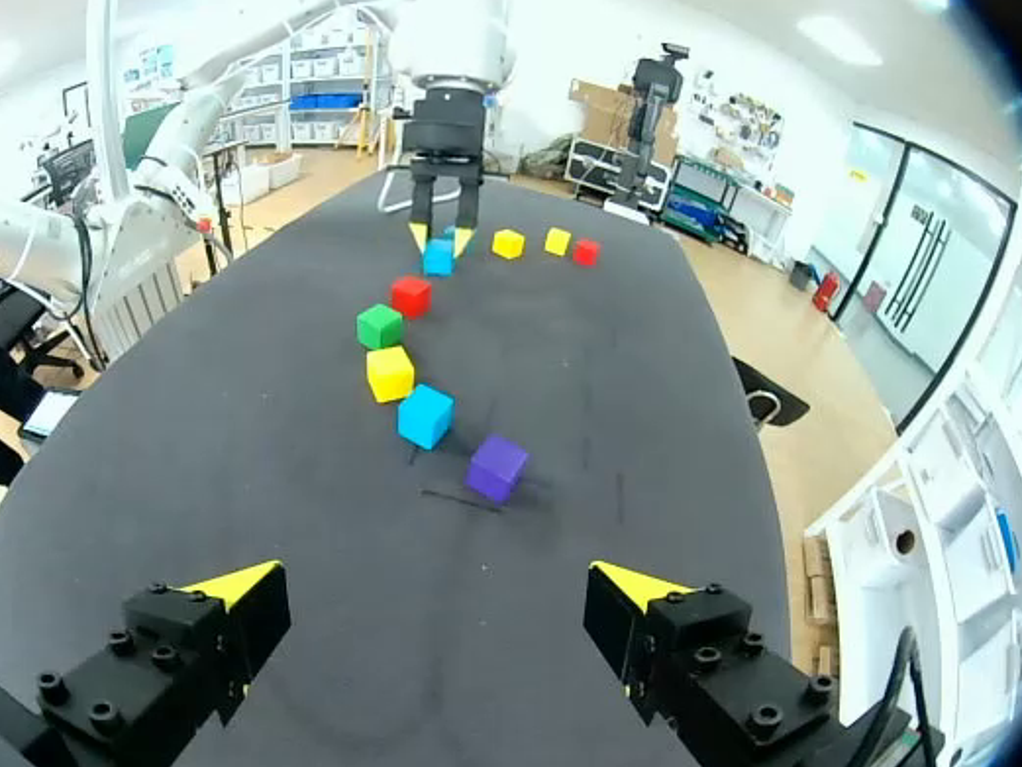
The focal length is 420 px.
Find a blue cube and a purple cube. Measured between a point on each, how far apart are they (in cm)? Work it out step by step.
Blue cube: pixel (424, 418), depth ≈ 29.4 cm
Purple cube: pixel (499, 461), depth ≈ 27.0 cm
Difference across the image ≈ 5.8 cm
Depth difference = 29.4 - 27.0 = 2.4 cm
Distance = √(difference across the image² + depth difference²) = √(5.8² + 2.4²) = 6.3 cm
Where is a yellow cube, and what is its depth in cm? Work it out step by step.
Position in the image: (389, 369)
Edge pixels: (385, 350), (395, 398)
Size in pixels = √((395 - 385)² + (398 - 350)²) = 49 px
Actual size ≈ 3.9 cm
Depth = focal length · actual size / size in pixels = 420 · 3.9 / 49 = 33.4 cm
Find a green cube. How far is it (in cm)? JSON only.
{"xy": [381, 324], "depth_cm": 36.0}
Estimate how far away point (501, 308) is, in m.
0.443
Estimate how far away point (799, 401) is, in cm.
77.0
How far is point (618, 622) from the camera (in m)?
0.081
